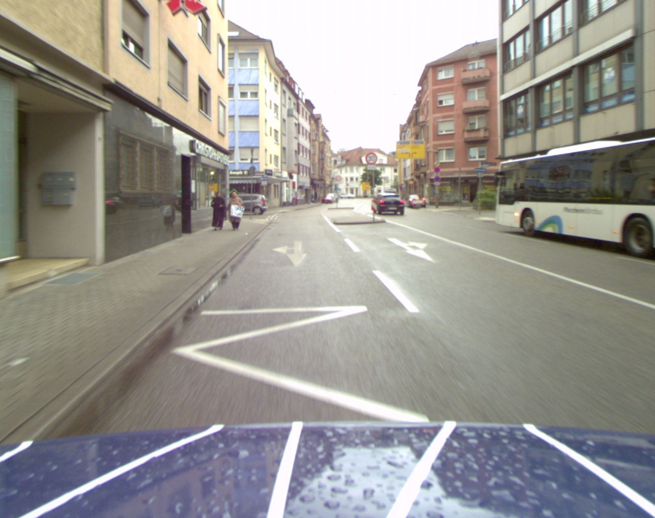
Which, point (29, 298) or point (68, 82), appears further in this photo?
point (68, 82)

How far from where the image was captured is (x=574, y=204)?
44.3 ft

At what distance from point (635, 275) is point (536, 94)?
16.0 m

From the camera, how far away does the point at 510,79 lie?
24936 millimetres

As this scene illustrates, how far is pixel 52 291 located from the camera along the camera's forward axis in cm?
719

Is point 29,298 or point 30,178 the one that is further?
point 30,178

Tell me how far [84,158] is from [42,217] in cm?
144

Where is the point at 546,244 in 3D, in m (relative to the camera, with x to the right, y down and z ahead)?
(6.62, -0.53, 14.44)

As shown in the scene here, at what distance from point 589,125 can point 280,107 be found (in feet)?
116

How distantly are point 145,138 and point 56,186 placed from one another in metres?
3.35

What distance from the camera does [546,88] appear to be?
22195 millimetres

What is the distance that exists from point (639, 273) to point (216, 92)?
695 inches

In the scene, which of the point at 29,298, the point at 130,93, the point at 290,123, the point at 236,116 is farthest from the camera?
the point at 290,123

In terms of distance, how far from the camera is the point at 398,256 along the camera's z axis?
38.0ft

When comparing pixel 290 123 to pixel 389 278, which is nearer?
pixel 389 278

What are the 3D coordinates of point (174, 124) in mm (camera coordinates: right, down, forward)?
(-4746, -4112, 13101)

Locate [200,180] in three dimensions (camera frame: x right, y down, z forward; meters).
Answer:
(-4.96, -3.01, 16.76)

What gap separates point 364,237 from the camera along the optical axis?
623 inches

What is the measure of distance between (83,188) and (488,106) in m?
47.3

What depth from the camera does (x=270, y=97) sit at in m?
41.7

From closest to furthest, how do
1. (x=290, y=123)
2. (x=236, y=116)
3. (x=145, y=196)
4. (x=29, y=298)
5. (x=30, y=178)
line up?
1. (x=29, y=298)
2. (x=30, y=178)
3. (x=145, y=196)
4. (x=236, y=116)
5. (x=290, y=123)

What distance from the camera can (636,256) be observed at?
1091 centimetres

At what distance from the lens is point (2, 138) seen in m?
5.68
